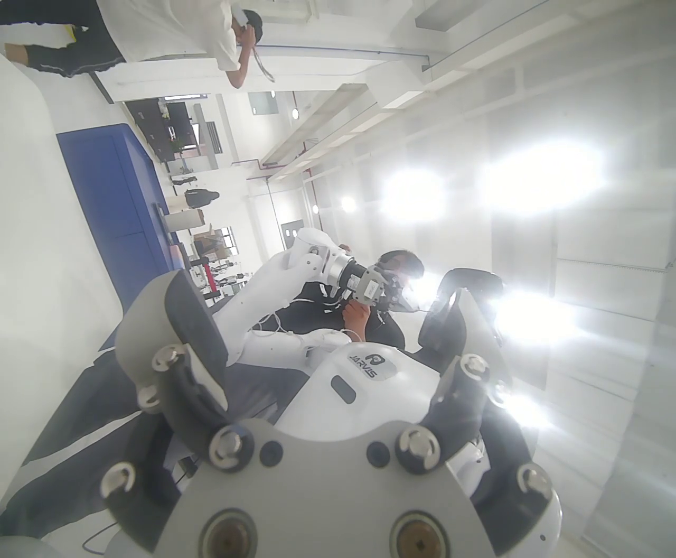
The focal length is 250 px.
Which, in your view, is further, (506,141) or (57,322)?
(506,141)

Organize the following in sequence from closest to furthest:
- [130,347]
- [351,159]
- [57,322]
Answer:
[130,347], [57,322], [351,159]

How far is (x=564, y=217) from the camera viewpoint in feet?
12.666

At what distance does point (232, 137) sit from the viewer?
620.6 cm

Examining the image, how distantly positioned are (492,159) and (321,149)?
412.7 centimetres

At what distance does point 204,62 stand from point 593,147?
592.4cm

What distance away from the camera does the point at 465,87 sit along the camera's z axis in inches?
171.99

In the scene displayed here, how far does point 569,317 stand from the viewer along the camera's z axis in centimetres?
410.1

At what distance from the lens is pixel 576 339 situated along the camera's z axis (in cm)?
402.9

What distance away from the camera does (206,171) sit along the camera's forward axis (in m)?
6.409

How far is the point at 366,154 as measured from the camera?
6434 millimetres

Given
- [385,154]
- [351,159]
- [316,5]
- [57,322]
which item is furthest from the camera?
[351,159]

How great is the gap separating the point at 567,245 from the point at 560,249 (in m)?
0.123

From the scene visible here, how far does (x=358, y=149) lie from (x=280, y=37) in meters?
3.202

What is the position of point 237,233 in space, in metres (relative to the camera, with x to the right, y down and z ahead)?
(-2.515, -1.264, 7.040)

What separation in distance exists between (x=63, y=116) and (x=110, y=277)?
108.04 inches

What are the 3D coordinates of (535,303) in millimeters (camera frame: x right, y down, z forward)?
(3843, 446, 4533)

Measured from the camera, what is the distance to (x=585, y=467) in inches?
158.17

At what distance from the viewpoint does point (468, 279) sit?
55.7 centimetres

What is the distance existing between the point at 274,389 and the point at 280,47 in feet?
17.918

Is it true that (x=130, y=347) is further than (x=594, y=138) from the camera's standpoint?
No

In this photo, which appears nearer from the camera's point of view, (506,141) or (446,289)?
(446,289)

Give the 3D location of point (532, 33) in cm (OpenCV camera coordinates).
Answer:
(285.4, -342.1, 309.9)
